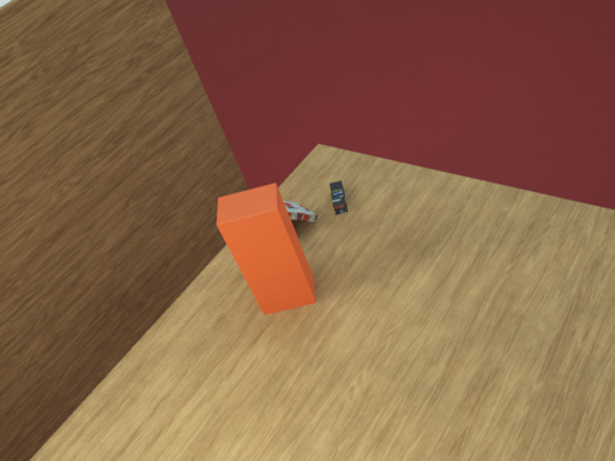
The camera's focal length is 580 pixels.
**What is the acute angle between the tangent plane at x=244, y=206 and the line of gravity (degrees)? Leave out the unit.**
90

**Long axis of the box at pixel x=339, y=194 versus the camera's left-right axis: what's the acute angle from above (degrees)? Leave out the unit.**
86

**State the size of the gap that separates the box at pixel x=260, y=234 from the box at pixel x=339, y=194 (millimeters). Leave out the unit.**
159

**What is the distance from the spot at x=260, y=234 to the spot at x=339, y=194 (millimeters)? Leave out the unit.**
315

